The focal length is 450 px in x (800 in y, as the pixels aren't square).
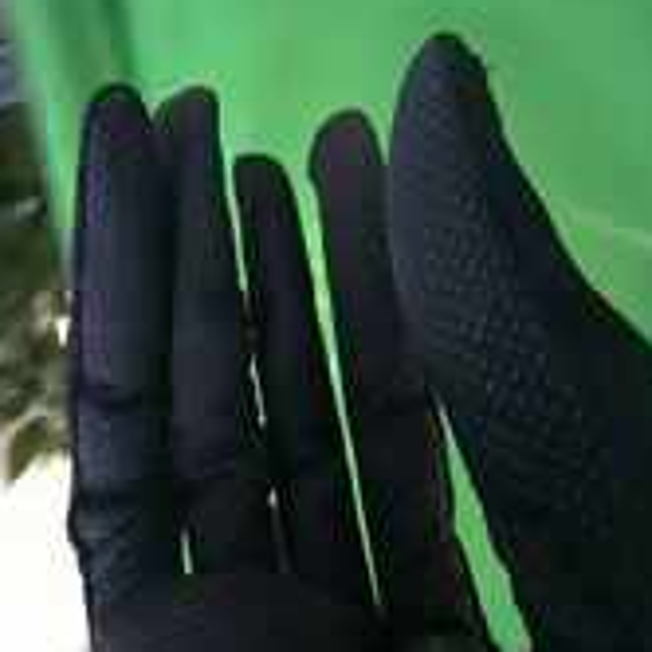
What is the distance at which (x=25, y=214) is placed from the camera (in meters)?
2.277

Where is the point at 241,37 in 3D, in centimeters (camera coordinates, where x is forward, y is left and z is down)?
(106.8, 20.4, -39.0)

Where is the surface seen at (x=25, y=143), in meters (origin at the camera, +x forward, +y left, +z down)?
(2.272, 1.594, -0.546)

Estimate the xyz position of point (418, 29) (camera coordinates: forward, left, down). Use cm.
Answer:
(105.8, -21.4, -38.9)

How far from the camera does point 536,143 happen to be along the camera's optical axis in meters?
1.100

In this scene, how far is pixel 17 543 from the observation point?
2473 mm

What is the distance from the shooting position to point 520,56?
1.077 metres

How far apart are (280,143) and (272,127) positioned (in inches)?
1.13

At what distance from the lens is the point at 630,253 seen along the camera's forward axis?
114.7 cm

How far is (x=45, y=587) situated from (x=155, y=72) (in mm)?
2394

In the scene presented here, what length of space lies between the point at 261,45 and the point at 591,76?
30.95 inches

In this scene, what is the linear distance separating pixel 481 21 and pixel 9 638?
293.9 centimetres

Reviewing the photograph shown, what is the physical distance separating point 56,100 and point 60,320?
1785mm

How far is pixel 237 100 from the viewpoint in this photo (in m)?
1.089

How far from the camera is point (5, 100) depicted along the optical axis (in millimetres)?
2236

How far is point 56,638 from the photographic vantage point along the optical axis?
106.32 inches

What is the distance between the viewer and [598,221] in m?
1.131

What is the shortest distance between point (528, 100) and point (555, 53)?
84 mm
